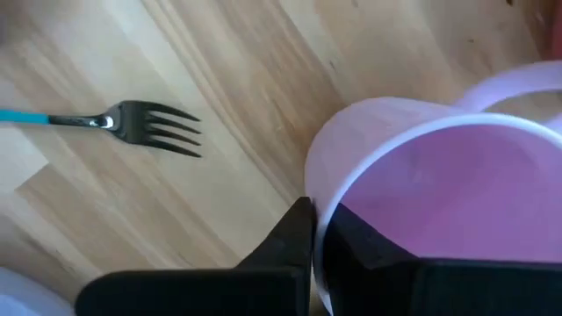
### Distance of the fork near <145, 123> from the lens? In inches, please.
6.5 in.

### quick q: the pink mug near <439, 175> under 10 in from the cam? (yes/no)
Yes.

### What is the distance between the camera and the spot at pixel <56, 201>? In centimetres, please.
17.7 cm.

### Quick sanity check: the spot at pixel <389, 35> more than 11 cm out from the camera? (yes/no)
Yes.

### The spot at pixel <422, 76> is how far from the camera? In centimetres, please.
16.2 cm.

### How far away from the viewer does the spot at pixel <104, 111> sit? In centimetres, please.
16.3 cm.

